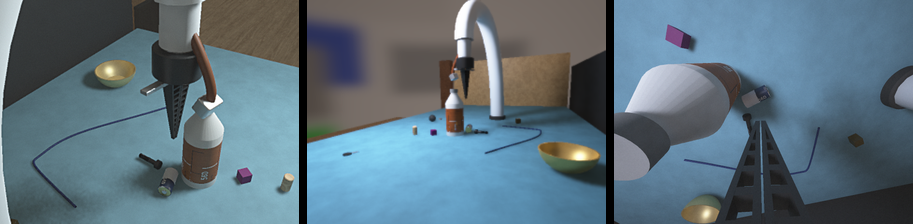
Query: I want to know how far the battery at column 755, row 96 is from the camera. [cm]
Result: 19.4 centimeters
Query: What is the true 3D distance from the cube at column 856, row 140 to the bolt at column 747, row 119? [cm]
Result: 27.7 centimeters
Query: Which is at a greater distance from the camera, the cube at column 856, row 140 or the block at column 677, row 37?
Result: The cube
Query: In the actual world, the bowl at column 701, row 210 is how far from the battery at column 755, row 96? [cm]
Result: 44.4 centimeters
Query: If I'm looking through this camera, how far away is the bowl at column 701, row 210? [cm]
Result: 36.0 centimeters
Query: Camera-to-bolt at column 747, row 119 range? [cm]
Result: 22.0 centimeters
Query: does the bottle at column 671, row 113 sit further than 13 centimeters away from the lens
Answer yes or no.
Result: No
